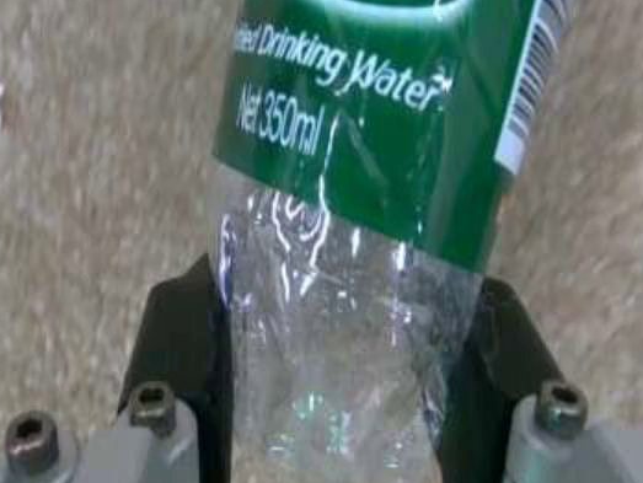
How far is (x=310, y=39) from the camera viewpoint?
0.317 feet

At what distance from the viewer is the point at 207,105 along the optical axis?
0.144 m

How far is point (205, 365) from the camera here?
0.315 feet

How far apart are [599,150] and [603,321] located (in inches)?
1.24

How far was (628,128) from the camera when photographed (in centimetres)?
15.1

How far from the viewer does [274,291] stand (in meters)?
0.103

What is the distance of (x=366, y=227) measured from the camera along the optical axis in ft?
0.322

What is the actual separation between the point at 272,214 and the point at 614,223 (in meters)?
0.094

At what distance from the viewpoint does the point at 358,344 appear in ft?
0.334

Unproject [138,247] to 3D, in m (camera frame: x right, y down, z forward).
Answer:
(-0.046, 0.001, 0.146)

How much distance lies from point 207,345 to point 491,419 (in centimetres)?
4.7

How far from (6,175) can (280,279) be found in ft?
0.274

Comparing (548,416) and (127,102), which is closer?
(548,416)

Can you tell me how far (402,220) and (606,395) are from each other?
0.291 feet

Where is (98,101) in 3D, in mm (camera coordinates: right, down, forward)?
(-54, -25, 143)

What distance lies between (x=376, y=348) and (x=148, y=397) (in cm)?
3.8

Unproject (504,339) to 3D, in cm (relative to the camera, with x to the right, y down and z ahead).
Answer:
(3.2, 1.3, 10.8)

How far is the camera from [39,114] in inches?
5.59

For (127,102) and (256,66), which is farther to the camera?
(127,102)

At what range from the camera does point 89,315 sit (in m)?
0.147

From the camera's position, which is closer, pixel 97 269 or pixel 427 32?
pixel 427 32
